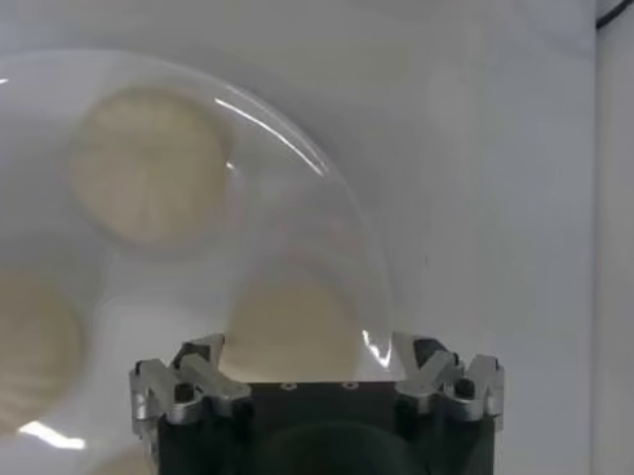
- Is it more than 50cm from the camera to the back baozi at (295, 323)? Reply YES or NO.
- NO.
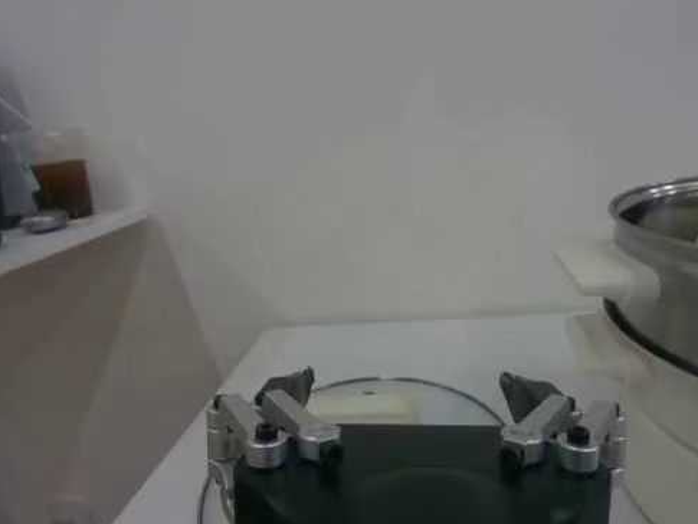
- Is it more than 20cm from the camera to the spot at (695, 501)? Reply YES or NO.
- YES.
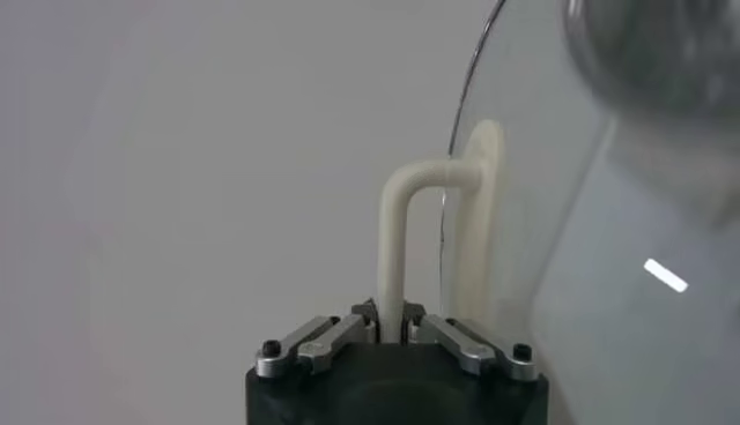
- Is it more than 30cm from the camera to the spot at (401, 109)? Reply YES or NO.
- YES.
